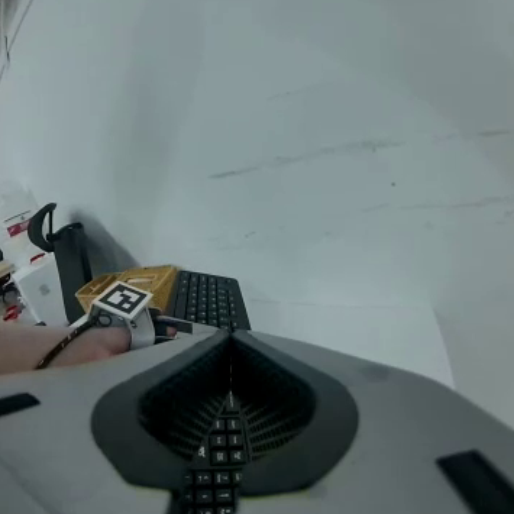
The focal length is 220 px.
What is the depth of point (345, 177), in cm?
32.9
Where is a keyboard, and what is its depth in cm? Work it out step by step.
Location: (204, 300)
Edge pixels: (175, 295), (244, 307)
Size in the image = √((244 - 175)² + (307 - 295)²) = 70 px
Actual size ≈ 13.8 cm
Distance from the camera = focal length · actual size / size in the image = 220 · 13.8 / 70 = 43.4 cm
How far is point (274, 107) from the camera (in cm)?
33.7
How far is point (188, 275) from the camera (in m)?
0.47
